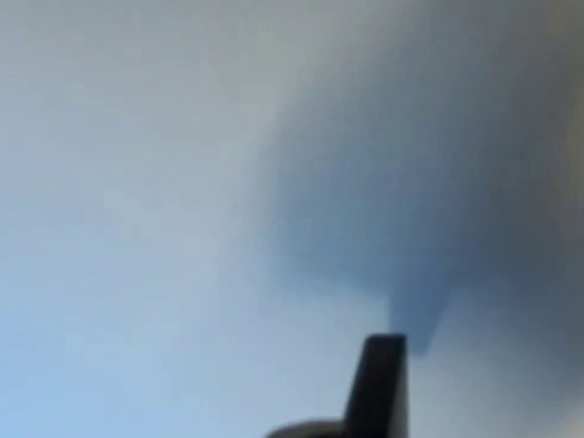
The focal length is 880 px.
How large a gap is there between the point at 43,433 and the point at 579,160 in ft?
0.41

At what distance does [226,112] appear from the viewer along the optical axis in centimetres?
17.5

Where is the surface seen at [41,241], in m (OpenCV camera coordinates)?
(-0.048, 0.005, 0.189)

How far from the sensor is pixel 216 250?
180 millimetres

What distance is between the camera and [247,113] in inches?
6.86

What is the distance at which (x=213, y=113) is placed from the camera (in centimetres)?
17.6

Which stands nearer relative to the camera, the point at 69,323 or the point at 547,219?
the point at 547,219

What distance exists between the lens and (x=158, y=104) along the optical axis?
17.8 cm

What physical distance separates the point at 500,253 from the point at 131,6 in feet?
0.27

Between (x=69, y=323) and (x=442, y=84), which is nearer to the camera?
(x=442, y=84)

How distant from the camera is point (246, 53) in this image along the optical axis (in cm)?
17.3

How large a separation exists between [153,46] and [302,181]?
0.122 feet

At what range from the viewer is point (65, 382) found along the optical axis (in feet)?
0.63

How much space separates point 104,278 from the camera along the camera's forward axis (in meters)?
0.19

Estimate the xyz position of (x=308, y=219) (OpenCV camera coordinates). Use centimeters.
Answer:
(0.4, 0.0, 17.4)

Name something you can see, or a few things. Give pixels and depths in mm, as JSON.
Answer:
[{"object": "silver Dell lid", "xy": [119, 255], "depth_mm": 185}]
